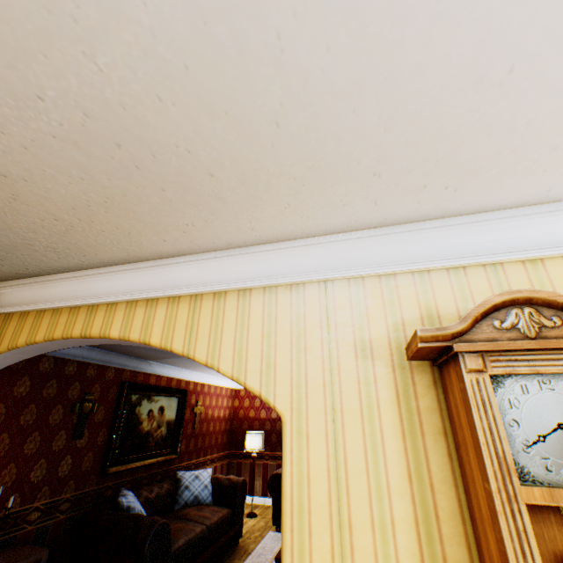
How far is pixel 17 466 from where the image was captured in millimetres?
3381

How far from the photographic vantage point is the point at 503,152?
3.41 ft

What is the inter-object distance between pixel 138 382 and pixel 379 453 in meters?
5.32

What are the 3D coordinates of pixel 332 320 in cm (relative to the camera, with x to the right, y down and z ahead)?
(27, 20, 147)

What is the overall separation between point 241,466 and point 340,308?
872cm

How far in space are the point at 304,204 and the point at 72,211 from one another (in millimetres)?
1131

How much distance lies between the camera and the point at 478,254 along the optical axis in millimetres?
1361

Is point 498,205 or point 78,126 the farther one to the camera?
point 498,205

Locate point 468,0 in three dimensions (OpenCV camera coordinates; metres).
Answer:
(0.44, -0.66, 0.66)

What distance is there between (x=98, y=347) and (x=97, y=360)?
0.23 metres

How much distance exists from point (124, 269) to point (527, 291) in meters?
2.08

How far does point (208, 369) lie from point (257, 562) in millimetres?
3529

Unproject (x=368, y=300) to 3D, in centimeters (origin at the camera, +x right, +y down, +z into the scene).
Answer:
(45, 10, 146)

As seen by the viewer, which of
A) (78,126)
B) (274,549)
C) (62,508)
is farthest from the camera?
(274,549)

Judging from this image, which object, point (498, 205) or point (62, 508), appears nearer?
point (498, 205)

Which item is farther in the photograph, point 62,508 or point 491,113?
point 62,508

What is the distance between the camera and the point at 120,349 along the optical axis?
4543mm

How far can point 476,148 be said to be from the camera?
3.36 feet

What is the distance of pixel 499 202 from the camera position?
1.29 metres

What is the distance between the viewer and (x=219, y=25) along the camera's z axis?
0.70 m

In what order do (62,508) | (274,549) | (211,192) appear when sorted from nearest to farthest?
(211,192), (62,508), (274,549)

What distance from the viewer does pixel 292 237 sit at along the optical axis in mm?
1566

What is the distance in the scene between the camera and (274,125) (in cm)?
95
